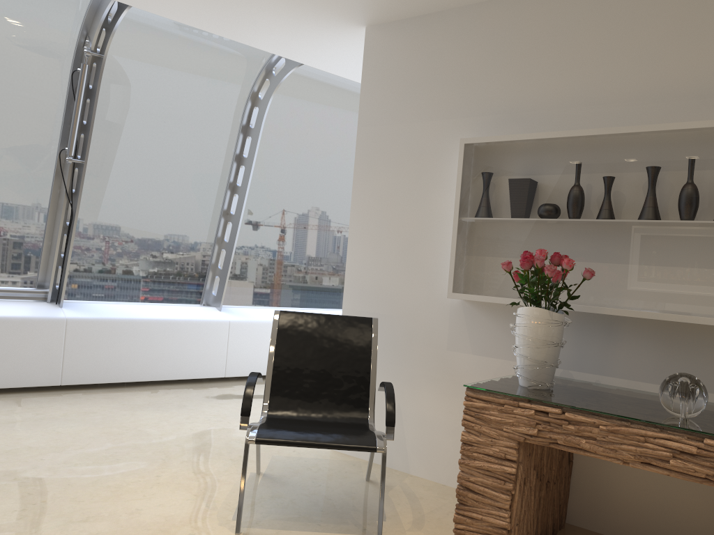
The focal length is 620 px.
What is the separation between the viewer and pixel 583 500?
10.5 ft

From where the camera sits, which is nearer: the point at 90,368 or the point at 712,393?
the point at 712,393

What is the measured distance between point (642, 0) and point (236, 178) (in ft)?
13.6

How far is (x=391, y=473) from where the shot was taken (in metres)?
3.82

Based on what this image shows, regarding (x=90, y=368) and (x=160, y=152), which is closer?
(x=90, y=368)

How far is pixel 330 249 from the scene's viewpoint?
290 inches

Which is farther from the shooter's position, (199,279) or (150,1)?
(199,279)

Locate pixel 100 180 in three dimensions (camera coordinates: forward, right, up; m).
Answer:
(5.55, -2.31, 0.79)

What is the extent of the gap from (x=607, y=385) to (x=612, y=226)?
0.80 meters

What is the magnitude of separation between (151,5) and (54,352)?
2920 millimetres

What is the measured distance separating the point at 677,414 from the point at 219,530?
2010 mm

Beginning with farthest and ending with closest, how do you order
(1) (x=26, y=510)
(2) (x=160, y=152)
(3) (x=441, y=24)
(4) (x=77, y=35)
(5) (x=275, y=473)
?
(2) (x=160, y=152) > (4) (x=77, y=35) > (3) (x=441, y=24) > (5) (x=275, y=473) > (1) (x=26, y=510)

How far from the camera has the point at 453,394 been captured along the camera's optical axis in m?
3.68

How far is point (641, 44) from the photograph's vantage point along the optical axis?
315 cm

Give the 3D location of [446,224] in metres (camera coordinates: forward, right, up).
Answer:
(3.77, 0.55, 0.26)

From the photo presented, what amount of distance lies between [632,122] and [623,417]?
1579 mm

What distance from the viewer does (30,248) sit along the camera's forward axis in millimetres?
5396

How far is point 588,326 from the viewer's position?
3229 millimetres

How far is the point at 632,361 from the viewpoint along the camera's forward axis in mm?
3088

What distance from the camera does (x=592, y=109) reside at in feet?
10.8

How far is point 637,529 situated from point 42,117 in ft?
16.9

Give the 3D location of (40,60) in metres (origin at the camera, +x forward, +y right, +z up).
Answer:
(4.98, -2.54, 1.66)

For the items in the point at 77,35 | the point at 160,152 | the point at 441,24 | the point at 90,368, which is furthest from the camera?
the point at 160,152
